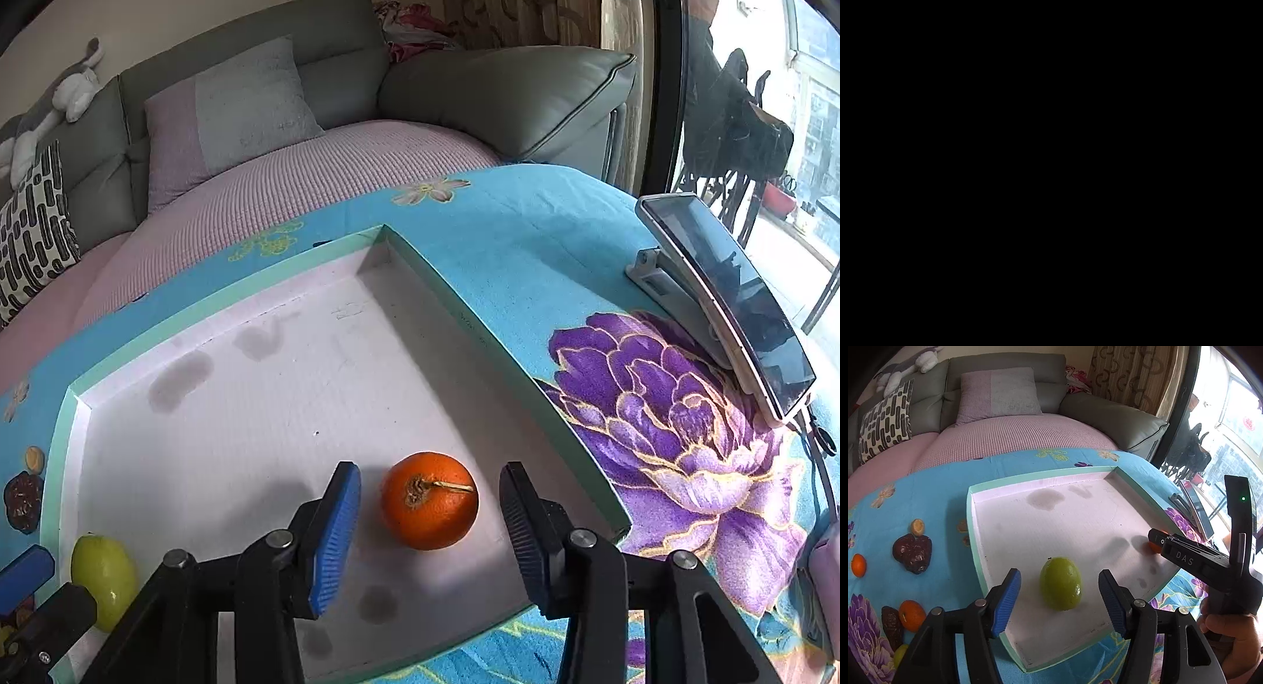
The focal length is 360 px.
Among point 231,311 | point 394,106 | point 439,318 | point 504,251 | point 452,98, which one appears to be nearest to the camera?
point 439,318

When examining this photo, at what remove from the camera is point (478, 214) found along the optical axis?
0.298 m

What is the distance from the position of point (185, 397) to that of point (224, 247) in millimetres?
208

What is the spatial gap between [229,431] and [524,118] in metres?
0.506

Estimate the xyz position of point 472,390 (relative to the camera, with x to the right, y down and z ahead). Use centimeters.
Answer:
(2.5, 2.3, 17.0)

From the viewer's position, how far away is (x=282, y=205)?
1.295 ft

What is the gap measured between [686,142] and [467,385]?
1029 mm

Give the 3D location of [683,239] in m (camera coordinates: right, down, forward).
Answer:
(0.161, -0.068, 0.171)

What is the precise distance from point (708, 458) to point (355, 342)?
0.200m

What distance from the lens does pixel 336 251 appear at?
0.781ft

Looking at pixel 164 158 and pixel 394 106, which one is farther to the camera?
pixel 394 106

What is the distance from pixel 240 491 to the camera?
5.72 inches

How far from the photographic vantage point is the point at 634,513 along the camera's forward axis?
0.380ft

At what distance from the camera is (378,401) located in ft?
0.568

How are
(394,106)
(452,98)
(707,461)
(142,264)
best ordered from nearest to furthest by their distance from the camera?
1. (707,461)
2. (142,264)
3. (452,98)
4. (394,106)

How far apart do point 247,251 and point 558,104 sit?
0.448 meters

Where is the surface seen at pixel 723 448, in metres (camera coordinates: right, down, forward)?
(0.149, 0.047, 0.123)

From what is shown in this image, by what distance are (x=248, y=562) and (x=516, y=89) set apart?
585 millimetres

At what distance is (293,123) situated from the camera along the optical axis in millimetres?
599

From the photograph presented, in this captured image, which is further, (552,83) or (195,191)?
(195,191)

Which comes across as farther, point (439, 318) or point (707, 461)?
point (439, 318)

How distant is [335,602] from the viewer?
0.108 meters

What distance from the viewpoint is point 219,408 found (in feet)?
0.599
